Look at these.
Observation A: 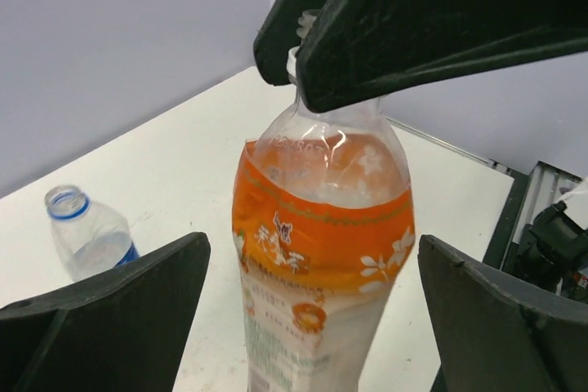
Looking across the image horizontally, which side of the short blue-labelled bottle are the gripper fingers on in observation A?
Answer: Right
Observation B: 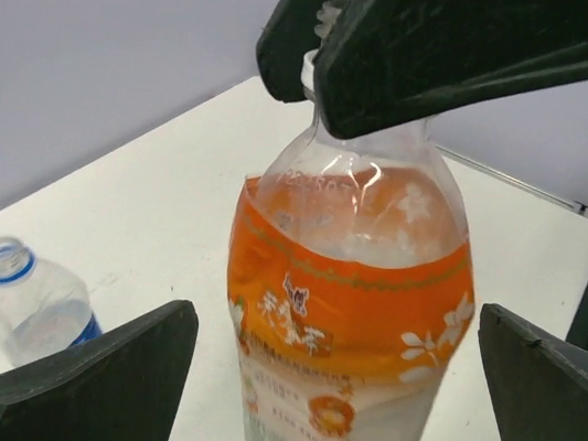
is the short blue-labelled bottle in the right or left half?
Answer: Left
